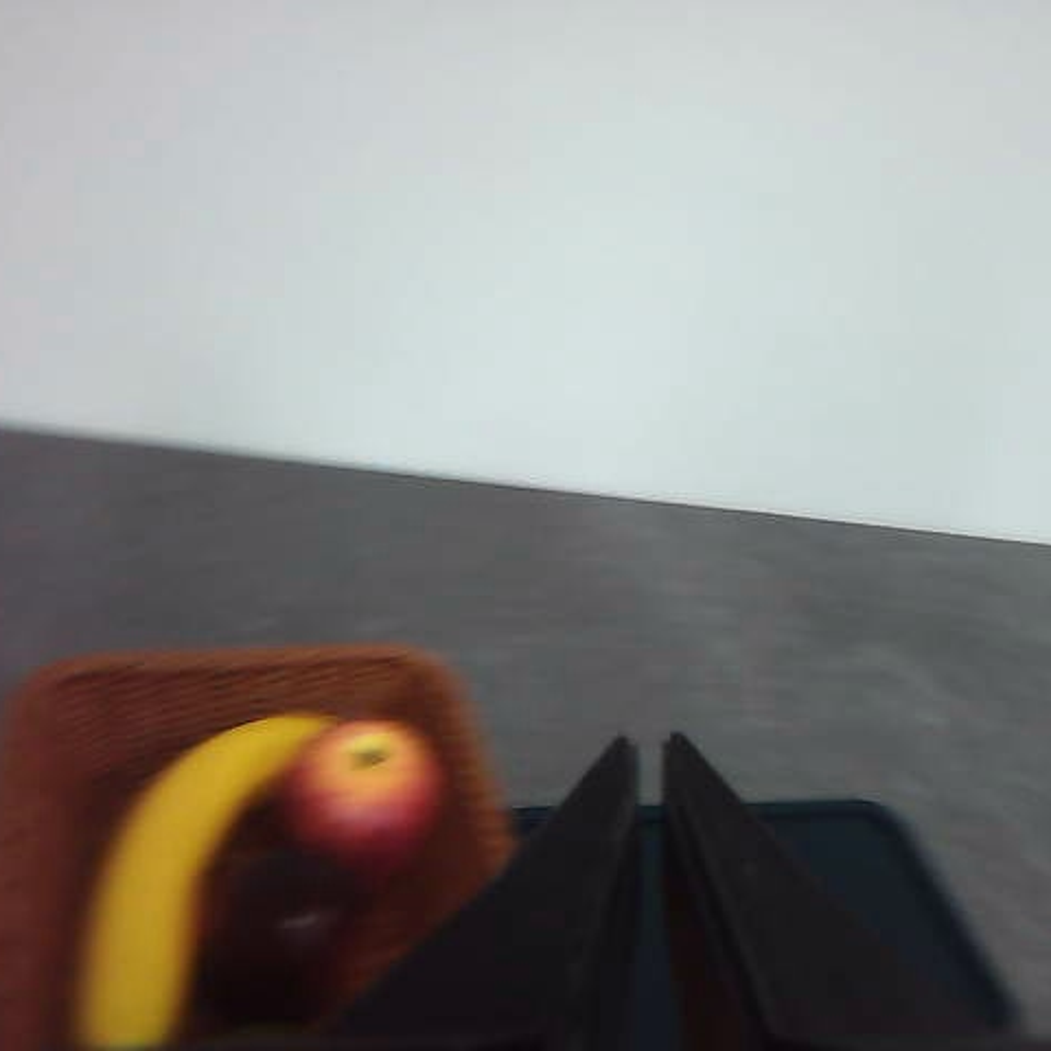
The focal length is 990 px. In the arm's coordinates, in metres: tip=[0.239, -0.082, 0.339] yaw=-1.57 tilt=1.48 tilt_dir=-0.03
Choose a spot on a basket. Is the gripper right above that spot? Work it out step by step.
Basket: pixel (66, 725)
Spot straight below the gripper: below the image
Offset right in the image ≈ -0.192 m
Offset up in the image ≈ 0.258 m
Image right, in the arm's axes = (cos(yaw), sin(yaw)) = (cos(-1.57), sin(-1.57)) = (0.001, -1.000)
Image up, in the arm's axes = (-sin(yaw), cos(yaw)) = (1.000, 0.001)
Move = offset right * image right + offset up * image up = -0.192 * (0.001, -1.000) + 0.258 * (1.000, 0.001) = (0.258, 0.192) m
Target = tip + move = (0.239, -0.082) + (0.258, 0.192) = (0.497, 0.110) m
Length of the move = sqrt(0.258^2 + 0.192^2) = 0.322 m
Lined up (within 0.02 m)? 0.322 >= 0.02, so no
